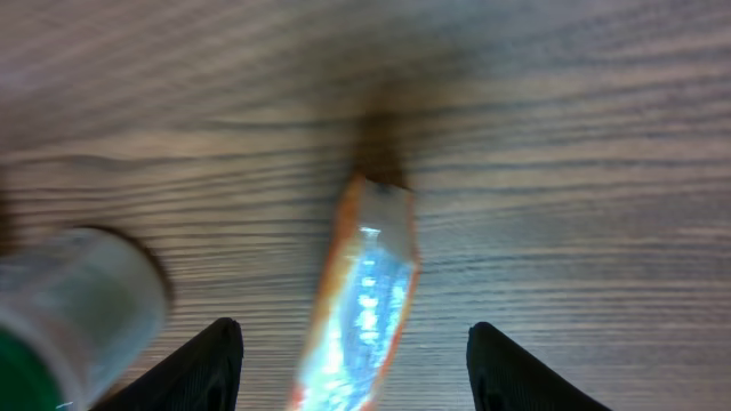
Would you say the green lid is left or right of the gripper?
Left.
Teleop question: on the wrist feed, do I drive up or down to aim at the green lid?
Down.
